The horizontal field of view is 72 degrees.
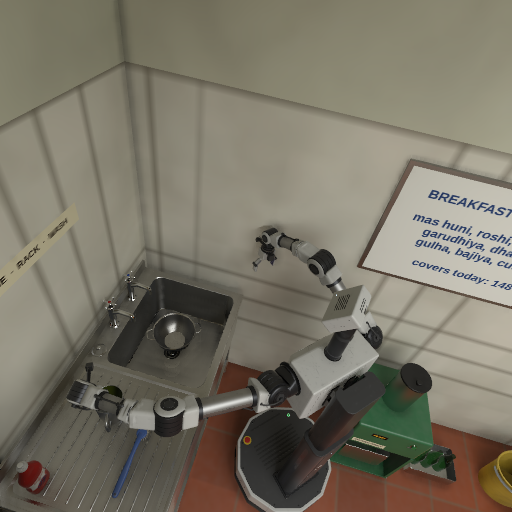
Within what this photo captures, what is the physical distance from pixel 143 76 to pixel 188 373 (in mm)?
1471

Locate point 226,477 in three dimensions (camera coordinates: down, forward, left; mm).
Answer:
(1362, 2144, 181)

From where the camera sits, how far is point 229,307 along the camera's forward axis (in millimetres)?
2051

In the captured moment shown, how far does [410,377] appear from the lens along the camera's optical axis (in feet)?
5.798

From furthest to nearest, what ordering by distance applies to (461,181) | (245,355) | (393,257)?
(245,355)
(393,257)
(461,181)

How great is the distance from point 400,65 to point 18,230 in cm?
130.1

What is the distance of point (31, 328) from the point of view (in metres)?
1.221

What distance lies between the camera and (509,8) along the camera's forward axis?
3.220ft

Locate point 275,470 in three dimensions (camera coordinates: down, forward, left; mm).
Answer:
(1220, 1983, -111)

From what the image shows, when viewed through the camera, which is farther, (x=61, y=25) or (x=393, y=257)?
(x=393, y=257)

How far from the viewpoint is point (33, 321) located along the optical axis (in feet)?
4.008

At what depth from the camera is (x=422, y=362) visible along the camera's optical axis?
213.3cm

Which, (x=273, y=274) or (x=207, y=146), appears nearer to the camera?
(x=207, y=146)

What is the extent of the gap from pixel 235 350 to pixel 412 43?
2.096 metres

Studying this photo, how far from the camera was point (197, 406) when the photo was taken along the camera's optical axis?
109.9cm

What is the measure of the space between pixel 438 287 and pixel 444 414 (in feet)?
4.319

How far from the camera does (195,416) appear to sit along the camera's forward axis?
1.094 metres

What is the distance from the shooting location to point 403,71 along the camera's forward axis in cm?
114.3

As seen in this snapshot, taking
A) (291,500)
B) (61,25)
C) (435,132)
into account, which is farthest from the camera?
(291,500)

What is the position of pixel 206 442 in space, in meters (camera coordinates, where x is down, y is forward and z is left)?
(1.212, 2.266, 0.322)

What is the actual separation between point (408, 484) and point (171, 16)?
2.841m

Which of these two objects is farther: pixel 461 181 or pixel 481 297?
pixel 481 297

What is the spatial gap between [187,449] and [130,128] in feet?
4.487
